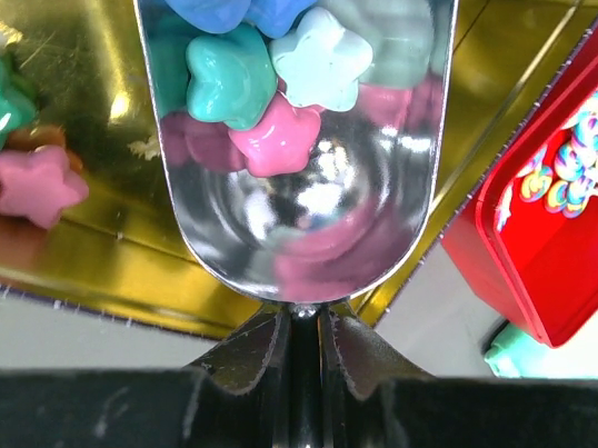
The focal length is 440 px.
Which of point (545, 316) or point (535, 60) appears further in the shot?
point (545, 316)

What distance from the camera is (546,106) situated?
0.515 ft

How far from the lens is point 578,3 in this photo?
0.150 m

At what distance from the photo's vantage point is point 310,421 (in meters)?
0.097

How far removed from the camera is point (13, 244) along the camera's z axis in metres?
0.140

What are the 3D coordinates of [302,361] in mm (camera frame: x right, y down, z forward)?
(1, 32, 101)

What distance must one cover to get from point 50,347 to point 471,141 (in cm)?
17.4

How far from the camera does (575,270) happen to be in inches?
11.28

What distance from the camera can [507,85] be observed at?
0.514 ft

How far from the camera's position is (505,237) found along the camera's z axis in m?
0.279

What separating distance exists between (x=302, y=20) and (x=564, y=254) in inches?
11.09

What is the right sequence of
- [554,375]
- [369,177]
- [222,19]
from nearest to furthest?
[222,19], [369,177], [554,375]

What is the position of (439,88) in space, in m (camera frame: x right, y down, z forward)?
(0.032, -0.031, 0.098)

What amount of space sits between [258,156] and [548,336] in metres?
0.255

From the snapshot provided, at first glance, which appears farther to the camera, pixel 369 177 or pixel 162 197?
pixel 162 197

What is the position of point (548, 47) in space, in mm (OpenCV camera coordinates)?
(90, -64, 153)

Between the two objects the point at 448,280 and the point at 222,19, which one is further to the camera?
the point at 448,280

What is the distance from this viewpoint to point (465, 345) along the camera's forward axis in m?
0.334

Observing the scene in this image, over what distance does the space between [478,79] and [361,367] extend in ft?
0.432

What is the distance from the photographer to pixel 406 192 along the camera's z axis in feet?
0.353

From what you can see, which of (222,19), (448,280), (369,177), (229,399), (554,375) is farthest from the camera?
(554,375)

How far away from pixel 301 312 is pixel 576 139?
0.229 meters

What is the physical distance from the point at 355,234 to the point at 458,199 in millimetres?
58
